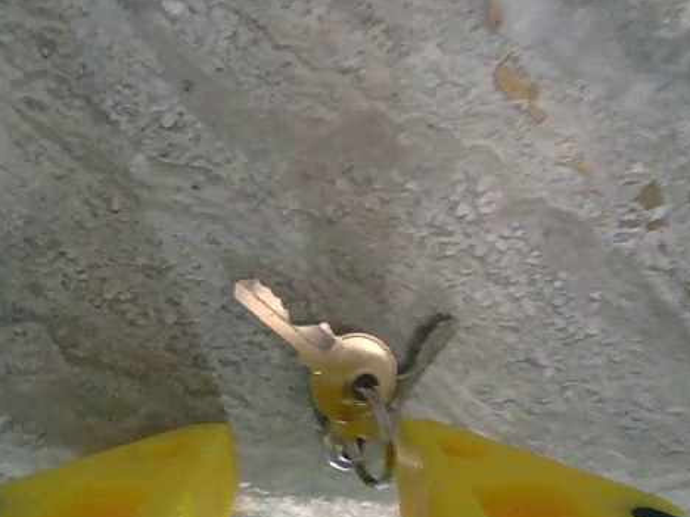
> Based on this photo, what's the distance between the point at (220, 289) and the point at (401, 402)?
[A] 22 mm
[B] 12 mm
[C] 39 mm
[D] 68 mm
C
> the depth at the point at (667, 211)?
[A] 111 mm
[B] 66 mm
A
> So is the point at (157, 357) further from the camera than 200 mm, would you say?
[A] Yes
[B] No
B
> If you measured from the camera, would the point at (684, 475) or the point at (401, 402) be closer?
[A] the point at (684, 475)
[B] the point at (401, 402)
B
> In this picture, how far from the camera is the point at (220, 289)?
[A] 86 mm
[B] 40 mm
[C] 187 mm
A
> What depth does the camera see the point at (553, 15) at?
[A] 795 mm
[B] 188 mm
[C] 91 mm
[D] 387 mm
C
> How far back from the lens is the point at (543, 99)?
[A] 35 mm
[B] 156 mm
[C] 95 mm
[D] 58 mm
C
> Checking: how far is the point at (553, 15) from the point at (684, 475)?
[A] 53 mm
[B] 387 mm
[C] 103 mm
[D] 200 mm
C
